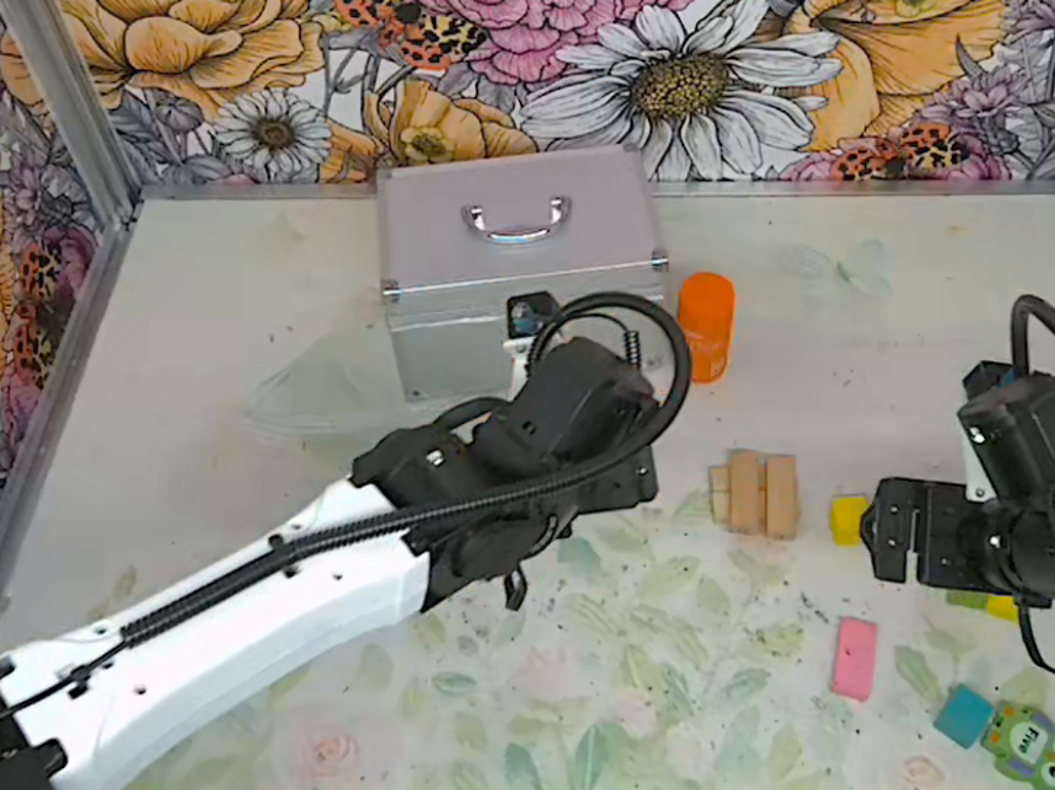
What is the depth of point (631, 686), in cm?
88.4
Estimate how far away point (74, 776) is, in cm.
41.8
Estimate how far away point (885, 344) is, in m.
1.11
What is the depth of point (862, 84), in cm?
116.6
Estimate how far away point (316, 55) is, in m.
1.14
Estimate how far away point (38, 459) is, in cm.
107.6
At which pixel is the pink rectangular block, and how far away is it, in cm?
(855, 648), 90.7 cm
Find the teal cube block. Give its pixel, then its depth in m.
(961, 715), 0.866 m
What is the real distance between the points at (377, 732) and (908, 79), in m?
0.82
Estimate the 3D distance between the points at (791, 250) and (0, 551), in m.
0.83
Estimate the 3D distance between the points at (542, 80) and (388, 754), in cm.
66.6
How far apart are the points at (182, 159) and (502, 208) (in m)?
0.47
